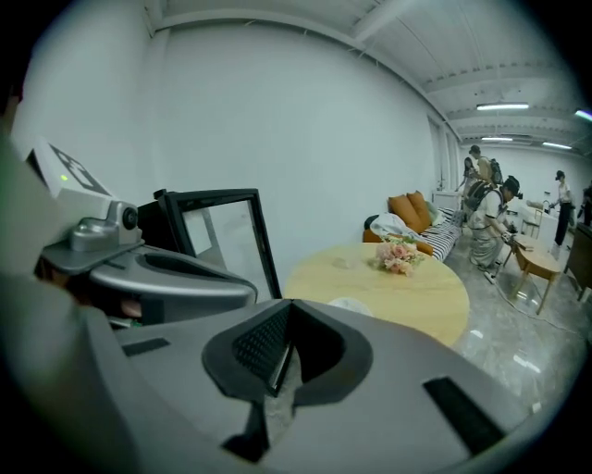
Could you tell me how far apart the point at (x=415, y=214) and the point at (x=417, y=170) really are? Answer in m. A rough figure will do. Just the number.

0.88

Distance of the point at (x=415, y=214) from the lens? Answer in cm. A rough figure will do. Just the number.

140

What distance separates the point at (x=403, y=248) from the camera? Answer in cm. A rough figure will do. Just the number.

40

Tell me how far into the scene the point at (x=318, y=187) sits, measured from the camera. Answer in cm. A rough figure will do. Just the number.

108

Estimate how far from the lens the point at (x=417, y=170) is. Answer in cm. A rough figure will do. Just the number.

165

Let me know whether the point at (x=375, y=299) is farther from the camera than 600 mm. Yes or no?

No.

